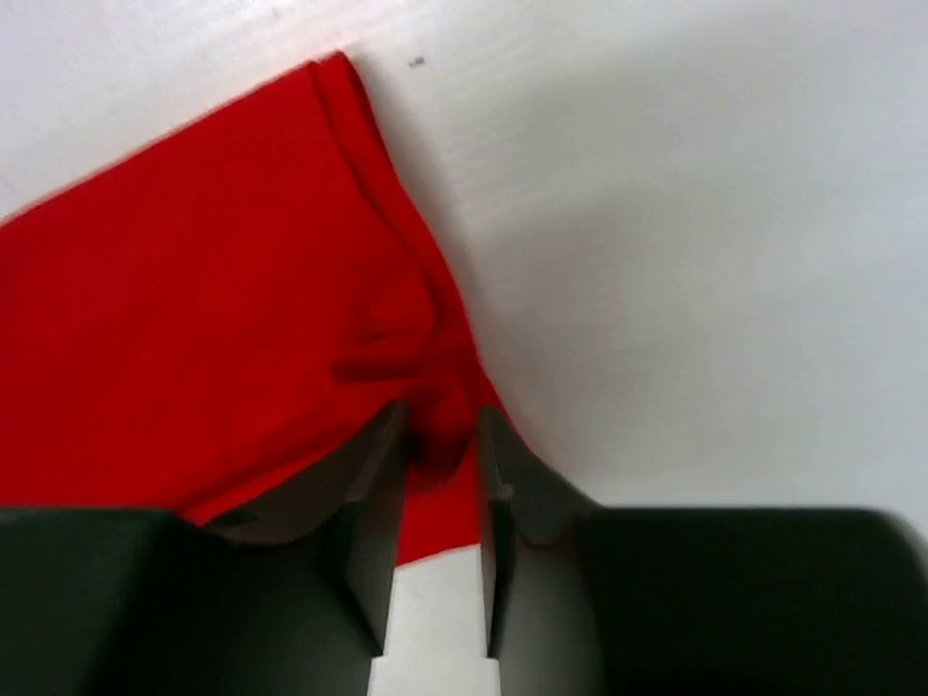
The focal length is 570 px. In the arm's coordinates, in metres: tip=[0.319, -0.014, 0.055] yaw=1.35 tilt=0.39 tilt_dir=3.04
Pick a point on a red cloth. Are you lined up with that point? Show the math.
Red cloth: pixel (224, 300)
Where the gripper would land: (448, 371)
Error right in the picture: about -0.069 m
Error up in the picture: about 0.018 m
Picture right, in the arm's axes = (cos(yaw), sin(yaw)) = (cos(1.35), sin(1.35)) = (0.219, 0.976)
Picture up, in the arm's axes = (-sin(yaw), cos(yaw)) = (-0.976, 0.219)
Move = error right * picture right + error up * picture up = -0.069 * (0.219, 0.976) + 0.018 * (-0.976, 0.219) = (-0.033, -0.063) m
New position = tip + move = (0.319, -0.014) + (-0.033, -0.063) = (0.286, -0.077) m
Distance to move = sqrt((-0.033)^2 + (-0.063)^2) = 0.071 m
Lined up (within 0.02 m)? 0.071 >= 0.02, so no
